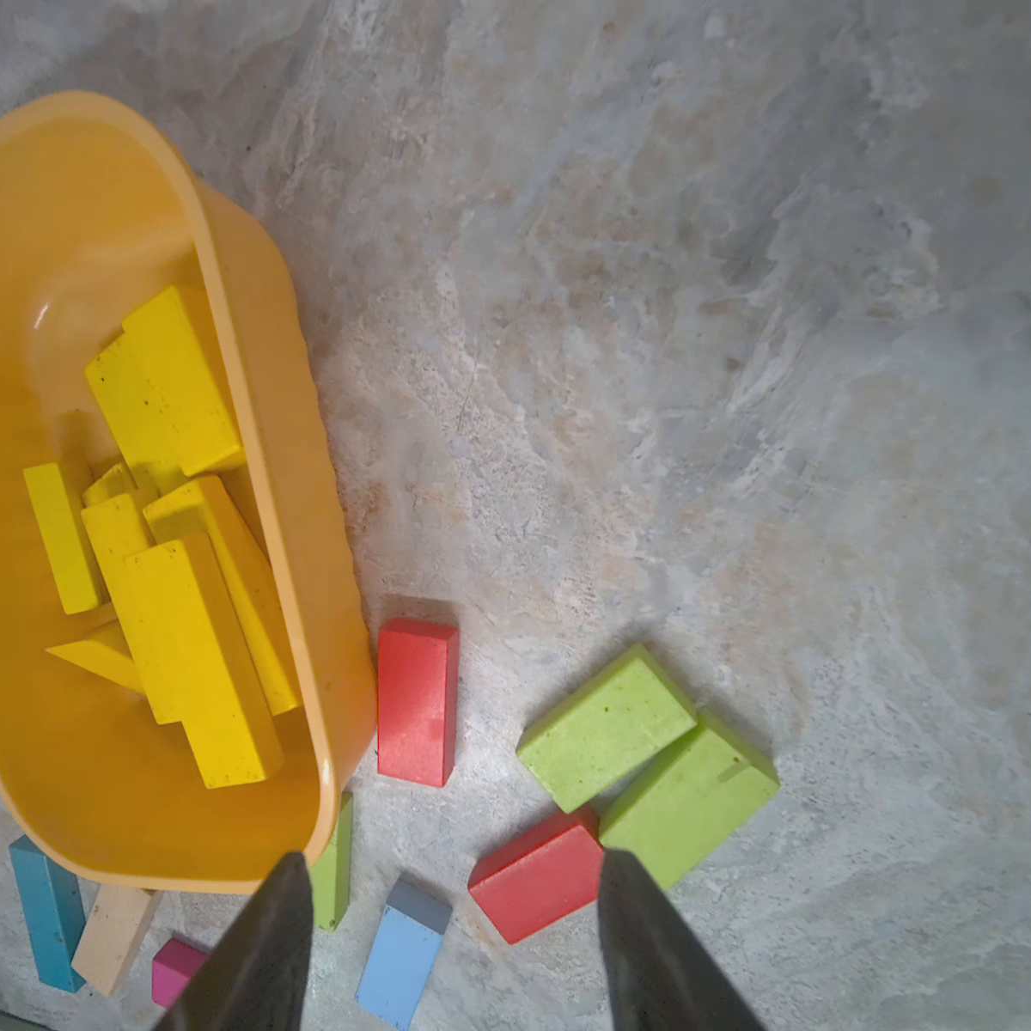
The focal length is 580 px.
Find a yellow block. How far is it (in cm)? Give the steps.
Location: (196, 660)
Edge pixels: (154, 547), (236, 783)
Span in the image = sqrt((236 - 154)^2 + (783 - 547)^2) = 250 px
Actual span ≈ 8.9 cm
Distance from the camera = focal length * actual span / span in the image = 580 * 8.9 / 250 = 20.6 cm
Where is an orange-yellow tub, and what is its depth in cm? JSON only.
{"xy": [46, 223], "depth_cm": 22.0}
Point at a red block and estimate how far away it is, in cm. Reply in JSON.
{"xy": [533, 882], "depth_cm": 23.0}
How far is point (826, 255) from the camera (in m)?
0.174
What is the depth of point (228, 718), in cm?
21.7
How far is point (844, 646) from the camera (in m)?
0.193
